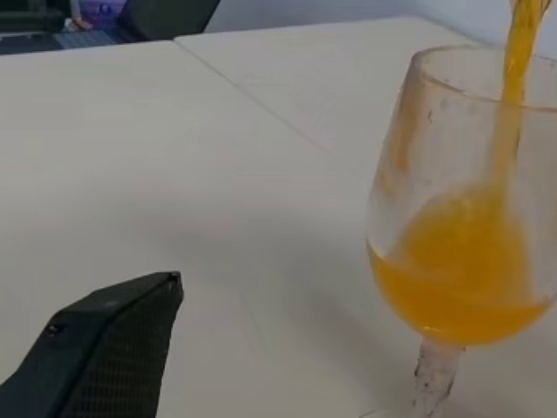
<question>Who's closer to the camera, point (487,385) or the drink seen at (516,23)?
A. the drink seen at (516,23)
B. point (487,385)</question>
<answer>A. the drink seen at (516,23)</answer>
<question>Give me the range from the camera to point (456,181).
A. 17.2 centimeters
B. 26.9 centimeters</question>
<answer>A. 17.2 centimeters</answer>
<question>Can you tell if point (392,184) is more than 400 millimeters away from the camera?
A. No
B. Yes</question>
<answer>A. No</answer>
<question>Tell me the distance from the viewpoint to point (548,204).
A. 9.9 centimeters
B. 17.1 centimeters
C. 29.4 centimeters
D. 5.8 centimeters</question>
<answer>B. 17.1 centimeters</answer>
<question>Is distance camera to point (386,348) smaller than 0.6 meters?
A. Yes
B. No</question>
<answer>A. Yes</answer>
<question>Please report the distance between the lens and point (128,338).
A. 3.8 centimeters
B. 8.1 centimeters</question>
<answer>B. 8.1 centimeters</answer>
